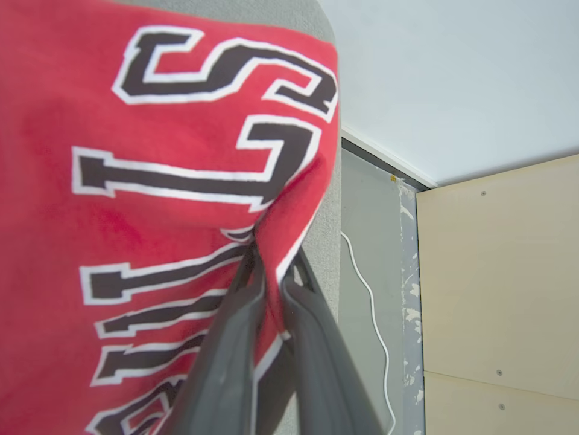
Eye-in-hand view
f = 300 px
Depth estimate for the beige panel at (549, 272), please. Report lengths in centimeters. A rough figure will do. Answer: about 68 cm
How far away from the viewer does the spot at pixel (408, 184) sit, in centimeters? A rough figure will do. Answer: about 95 cm
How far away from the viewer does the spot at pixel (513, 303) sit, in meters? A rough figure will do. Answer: about 0.72 m
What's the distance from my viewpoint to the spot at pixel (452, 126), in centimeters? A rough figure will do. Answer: about 68 cm
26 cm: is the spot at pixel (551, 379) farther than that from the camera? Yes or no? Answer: yes
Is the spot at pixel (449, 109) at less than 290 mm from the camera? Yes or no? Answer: no
